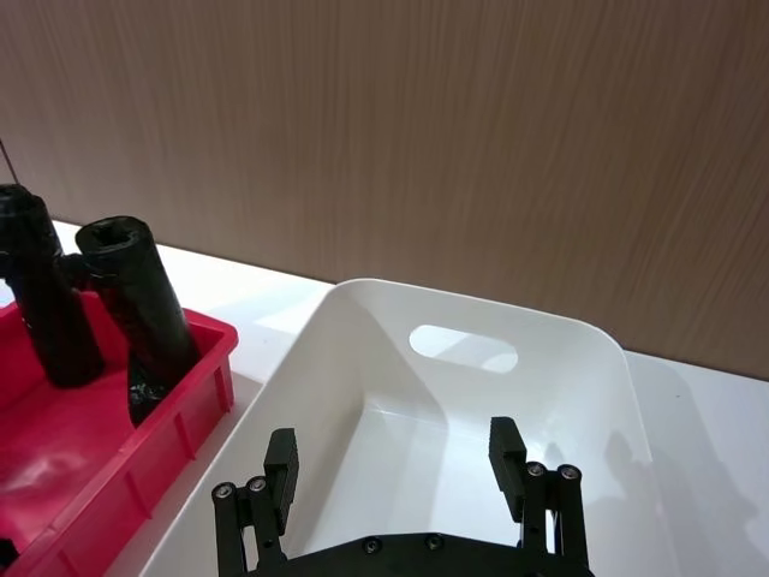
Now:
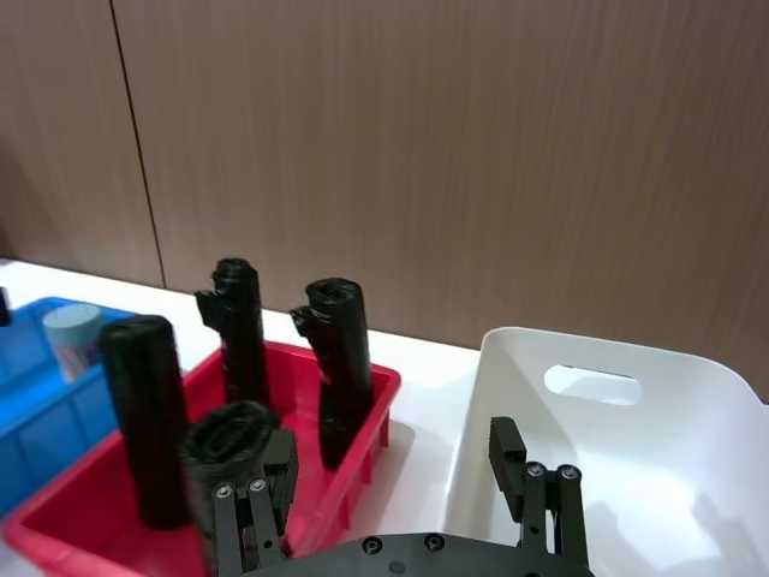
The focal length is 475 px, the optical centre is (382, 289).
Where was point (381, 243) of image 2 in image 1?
[257, 165]
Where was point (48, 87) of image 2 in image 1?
out of view
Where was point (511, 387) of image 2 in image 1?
[373, 347]
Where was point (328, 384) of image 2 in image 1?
[129, 345]
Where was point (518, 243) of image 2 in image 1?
[412, 169]
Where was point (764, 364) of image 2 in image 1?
[679, 319]
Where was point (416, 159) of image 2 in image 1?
[286, 58]
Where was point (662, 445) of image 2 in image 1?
[539, 417]
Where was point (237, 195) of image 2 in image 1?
[85, 99]
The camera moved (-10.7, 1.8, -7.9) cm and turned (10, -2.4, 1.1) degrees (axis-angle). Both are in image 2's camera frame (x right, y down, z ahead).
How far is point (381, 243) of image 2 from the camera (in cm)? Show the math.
In image 1: (257, 165)
Lens distortion: small
Corrected for the turn = (257, 165) rotated by (-10, 2.4, -1.1) degrees = (280, 253)
Disparity in x = 280 - 381 = -101 px
Pixels from centre = 280 - 382 = -102 px
Depth = (focal length × move right - pixels from centre × move ahead) / disparity = (475 × (-10.7) - (-102) × (-7.9)) / (-101) = (-5082.5 - 805.8) / (-101) = -5888.3 / (-101) = 58.3 cm
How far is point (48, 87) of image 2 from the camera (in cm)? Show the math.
In image 1: out of view, so can't triangulate
Depth ≈ 63.3 cm
